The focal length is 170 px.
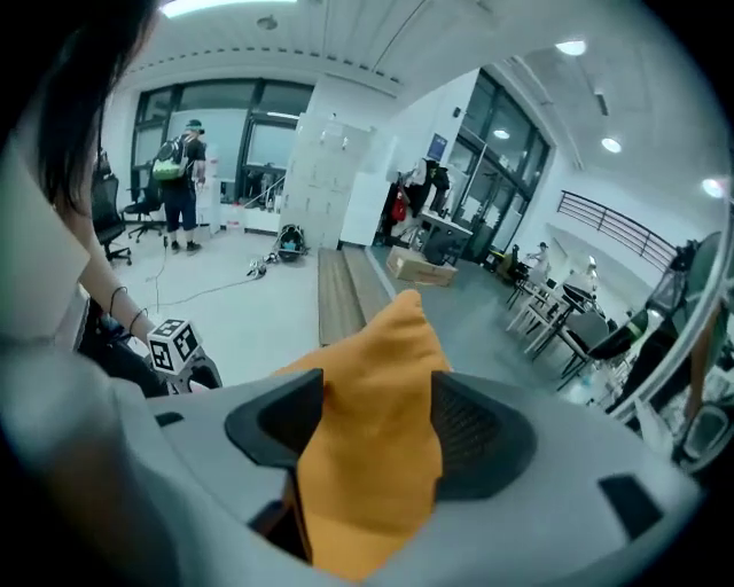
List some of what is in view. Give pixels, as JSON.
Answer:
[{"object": "person", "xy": [184, 209]}]

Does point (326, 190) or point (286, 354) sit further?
point (326, 190)

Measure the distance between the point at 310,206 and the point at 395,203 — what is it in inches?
50.61

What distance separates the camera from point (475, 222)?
3802 millimetres

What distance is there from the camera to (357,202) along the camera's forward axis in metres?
2.312

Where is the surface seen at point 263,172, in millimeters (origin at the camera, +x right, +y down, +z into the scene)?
(-1766, -1889, 2185)

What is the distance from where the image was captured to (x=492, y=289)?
2.922m

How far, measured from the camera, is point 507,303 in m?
2.557

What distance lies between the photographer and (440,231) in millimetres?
2100

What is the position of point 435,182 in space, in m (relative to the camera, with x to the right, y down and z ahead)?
(0.993, -1.695, 2.395)

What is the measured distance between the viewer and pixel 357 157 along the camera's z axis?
199.8cm

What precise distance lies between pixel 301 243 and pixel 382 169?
64.47 inches

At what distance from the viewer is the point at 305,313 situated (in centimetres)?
148.5

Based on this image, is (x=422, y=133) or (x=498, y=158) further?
(x=498, y=158)

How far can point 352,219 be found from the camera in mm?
2447

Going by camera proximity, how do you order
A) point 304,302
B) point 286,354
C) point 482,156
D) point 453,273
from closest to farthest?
1. point 286,354
2. point 304,302
3. point 453,273
4. point 482,156

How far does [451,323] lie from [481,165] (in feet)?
12.644

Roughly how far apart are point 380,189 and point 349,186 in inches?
17.41
